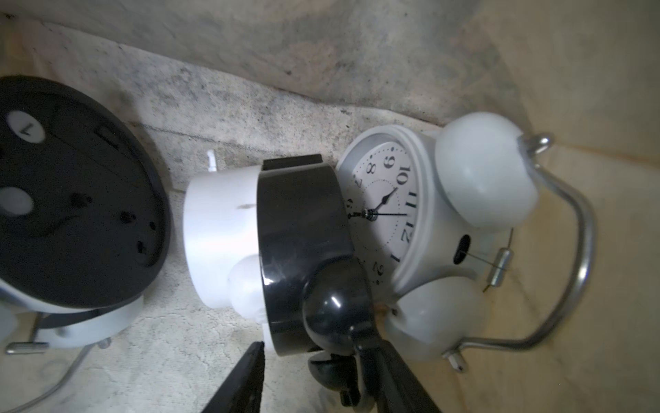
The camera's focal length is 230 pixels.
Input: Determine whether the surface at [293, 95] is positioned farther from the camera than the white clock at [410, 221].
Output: yes
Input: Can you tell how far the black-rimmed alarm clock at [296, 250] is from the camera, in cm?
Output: about 10.2 cm
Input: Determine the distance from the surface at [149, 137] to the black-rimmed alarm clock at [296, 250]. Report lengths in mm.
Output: about 164 mm
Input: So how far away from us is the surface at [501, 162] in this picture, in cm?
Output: about 8.3 cm
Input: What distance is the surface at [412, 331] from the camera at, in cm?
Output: about 9.9 cm
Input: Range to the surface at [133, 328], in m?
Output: about 0.168 m
